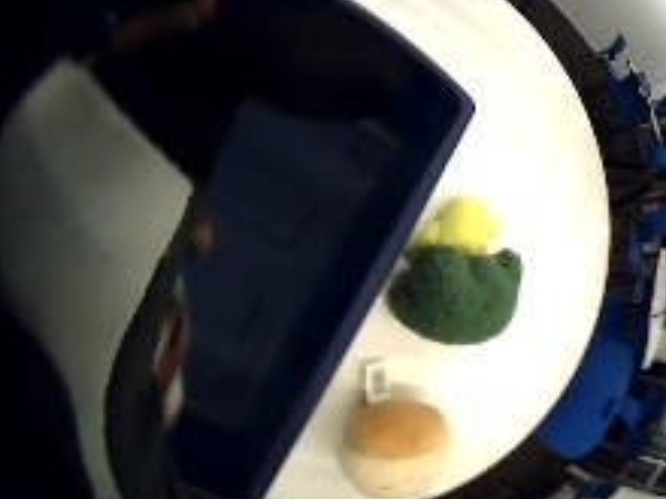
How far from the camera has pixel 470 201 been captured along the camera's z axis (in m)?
0.207

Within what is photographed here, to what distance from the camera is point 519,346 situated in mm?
252

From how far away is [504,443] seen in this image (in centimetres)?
25.6

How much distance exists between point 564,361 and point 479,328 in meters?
0.369

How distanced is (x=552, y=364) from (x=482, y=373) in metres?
0.203

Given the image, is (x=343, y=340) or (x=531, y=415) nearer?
(x=343, y=340)

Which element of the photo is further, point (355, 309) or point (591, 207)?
point (591, 207)

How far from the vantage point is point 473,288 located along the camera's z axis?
169mm

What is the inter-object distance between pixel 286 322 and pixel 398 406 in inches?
5.36

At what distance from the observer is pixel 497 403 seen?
0.251m

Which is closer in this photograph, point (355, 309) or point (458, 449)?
point (355, 309)

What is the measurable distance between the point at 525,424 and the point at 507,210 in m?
0.434

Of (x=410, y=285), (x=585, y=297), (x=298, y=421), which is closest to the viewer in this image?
(x=298, y=421)

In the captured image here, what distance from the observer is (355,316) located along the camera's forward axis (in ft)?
0.456

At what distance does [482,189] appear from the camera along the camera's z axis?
23.4 cm

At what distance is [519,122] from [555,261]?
236 mm

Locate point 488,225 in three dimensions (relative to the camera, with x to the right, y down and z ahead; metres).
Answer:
(0.160, -0.027, 0.200)

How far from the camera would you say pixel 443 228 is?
0.211 m

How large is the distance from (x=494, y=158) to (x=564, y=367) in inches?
17.92

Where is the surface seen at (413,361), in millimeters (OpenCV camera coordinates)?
(86, 130, 233)

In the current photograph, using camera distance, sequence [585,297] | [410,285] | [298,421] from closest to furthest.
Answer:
[298,421], [410,285], [585,297]

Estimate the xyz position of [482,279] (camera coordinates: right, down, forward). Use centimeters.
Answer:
(13.0, 2.7, 17.1)

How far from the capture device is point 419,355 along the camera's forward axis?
0.234 meters
